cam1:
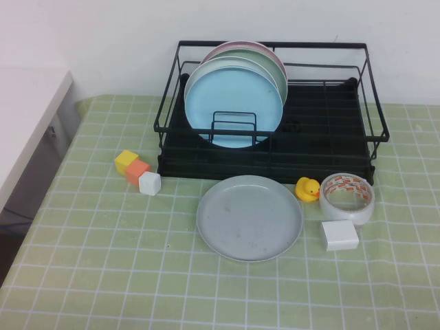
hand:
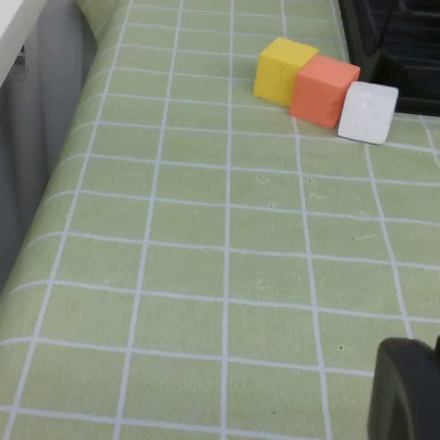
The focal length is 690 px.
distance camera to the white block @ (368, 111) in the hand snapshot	0.480 m
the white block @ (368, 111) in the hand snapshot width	0.034 m
